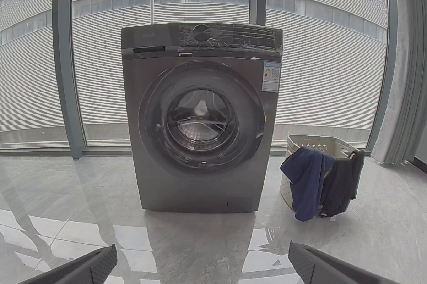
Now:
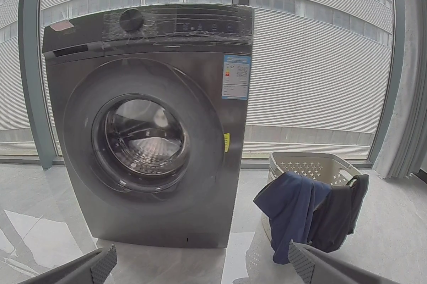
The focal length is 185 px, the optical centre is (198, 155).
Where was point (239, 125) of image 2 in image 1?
[271, 111]
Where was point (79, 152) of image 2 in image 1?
[149, 130]
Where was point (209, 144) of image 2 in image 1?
[251, 123]
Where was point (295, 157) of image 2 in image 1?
[306, 139]
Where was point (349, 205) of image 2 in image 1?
[350, 174]
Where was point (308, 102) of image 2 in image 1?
[313, 97]
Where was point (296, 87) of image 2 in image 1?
[303, 84]
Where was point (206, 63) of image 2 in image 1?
[252, 66]
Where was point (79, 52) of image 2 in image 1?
[156, 51]
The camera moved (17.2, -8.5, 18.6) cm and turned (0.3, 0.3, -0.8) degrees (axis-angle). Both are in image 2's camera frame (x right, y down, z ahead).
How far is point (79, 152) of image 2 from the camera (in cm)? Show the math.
Match in image 1: (149, 130)
Lens distortion: too large to triangulate
Estimated depth ≈ 50.1 cm
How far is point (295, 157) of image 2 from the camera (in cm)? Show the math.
Match in image 1: (306, 139)
Lens distortion: too large to triangulate
Estimated depth ≈ 79.0 cm
